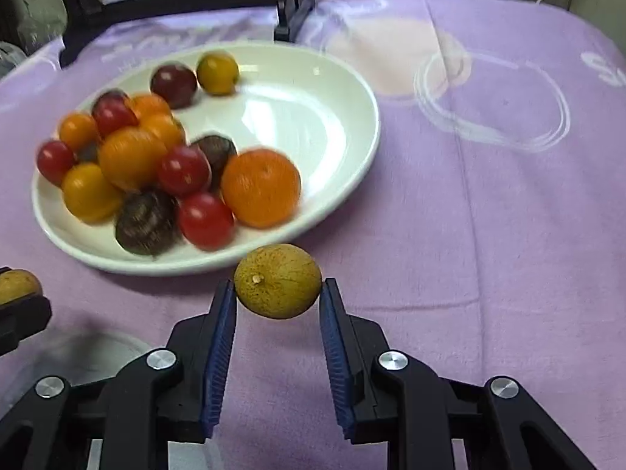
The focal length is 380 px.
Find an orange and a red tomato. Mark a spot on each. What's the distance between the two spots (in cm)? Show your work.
Orange: at (261, 182), depth ≈ 19.6 cm
Red tomato: at (207, 221), depth ≈ 19.1 cm
Difference across the image ≈ 3.4 cm
Depth difference = 19.6 - 19.1 = 0.5 cm
Distance = √(difference across the image² + depth difference²) = √(3.4² + 0.5²) = 3.4 cm
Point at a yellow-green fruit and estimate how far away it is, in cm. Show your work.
Position in the image: (277, 281)
Edges: (249, 309), (306, 252)
Apparent size = √((306 - 249)² + (309 - 252)²) = 81 px
Physical size ≈ 2.5 cm
Distance = focal length × physical size / apparent size = 380 × 2.5 / 81 = 11.7 cm
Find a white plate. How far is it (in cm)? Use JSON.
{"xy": [301, 103], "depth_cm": 29.5}
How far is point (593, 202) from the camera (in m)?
0.189
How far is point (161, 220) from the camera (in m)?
0.196
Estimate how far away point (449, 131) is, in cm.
25.5
